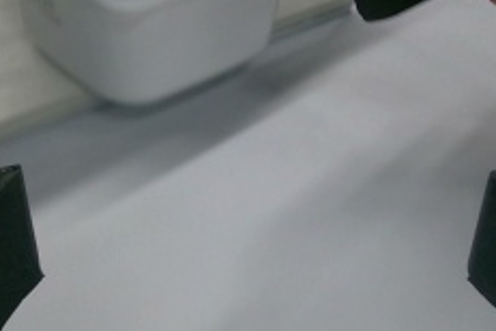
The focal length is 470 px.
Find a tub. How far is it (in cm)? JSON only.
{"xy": [142, 13], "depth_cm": 19.4}
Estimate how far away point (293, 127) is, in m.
0.257
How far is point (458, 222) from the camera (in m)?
0.224
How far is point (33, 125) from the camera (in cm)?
22.2
